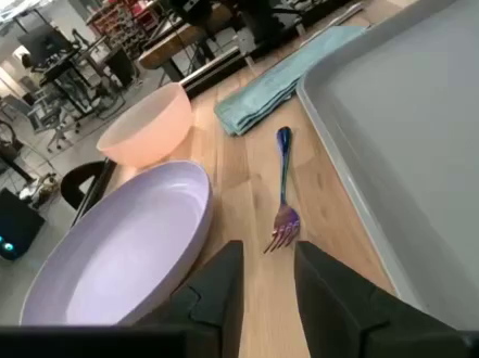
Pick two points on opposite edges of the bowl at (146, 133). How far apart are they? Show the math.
Actual size: about 15.3 cm
Edge pixels: (111, 158), (189, 102)
Apparent size = sqrt((189 - 111)^2 + (158 - 102)^2) = 96 px
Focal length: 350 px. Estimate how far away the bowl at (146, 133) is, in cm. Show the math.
Depth = focal length * actual size / apparent size = 350 * 15.3 / 96 = 55.8 cm
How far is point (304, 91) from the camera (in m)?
0.424
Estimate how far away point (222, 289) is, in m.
0.073
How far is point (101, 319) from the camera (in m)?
0.344
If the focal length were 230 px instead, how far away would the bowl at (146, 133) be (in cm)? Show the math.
Depth = focal length * actual size / apparent size = 230 * 15.3 / 96 = 36.7 cm
